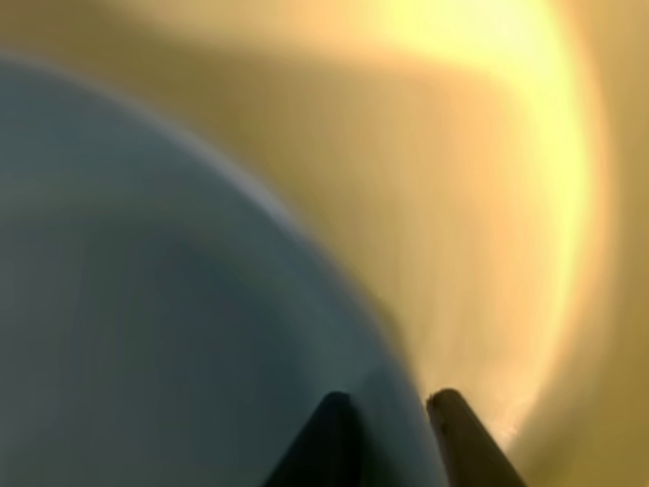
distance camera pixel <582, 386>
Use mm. It's about 114 millimetres away.
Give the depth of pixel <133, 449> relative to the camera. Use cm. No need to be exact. Pixel <133, 449> sits about 12 centimetres away.
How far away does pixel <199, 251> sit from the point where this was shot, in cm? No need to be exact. Looks like 12 centimetres.
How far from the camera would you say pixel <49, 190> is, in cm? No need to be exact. I'd say 12 centimetres.
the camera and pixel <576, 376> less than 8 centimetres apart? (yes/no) No.
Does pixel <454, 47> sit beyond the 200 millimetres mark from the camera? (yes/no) No.
